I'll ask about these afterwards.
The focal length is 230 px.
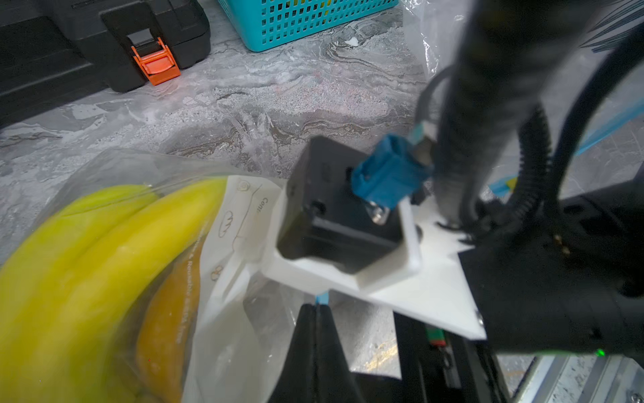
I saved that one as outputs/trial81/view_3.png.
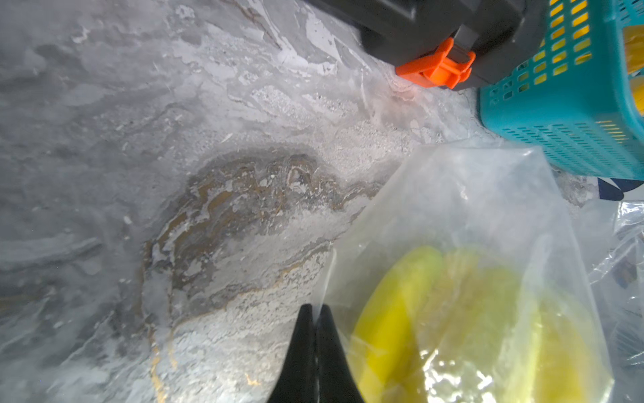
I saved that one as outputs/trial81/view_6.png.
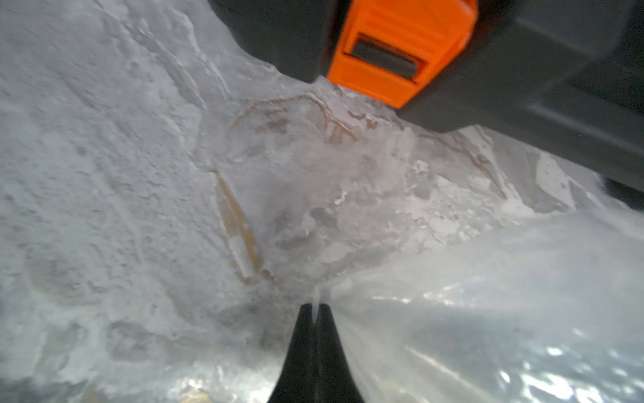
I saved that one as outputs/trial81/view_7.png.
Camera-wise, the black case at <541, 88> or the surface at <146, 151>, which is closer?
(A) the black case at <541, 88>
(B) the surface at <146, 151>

A

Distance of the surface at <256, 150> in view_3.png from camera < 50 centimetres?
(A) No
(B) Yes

B

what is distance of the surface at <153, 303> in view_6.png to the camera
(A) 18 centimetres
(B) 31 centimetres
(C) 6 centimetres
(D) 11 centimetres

D

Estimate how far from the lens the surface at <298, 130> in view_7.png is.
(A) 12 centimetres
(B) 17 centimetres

A

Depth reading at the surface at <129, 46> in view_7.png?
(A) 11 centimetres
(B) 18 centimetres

A

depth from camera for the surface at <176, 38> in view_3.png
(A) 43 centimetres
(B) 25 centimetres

B

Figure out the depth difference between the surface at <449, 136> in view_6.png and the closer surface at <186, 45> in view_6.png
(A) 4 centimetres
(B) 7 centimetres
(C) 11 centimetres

C

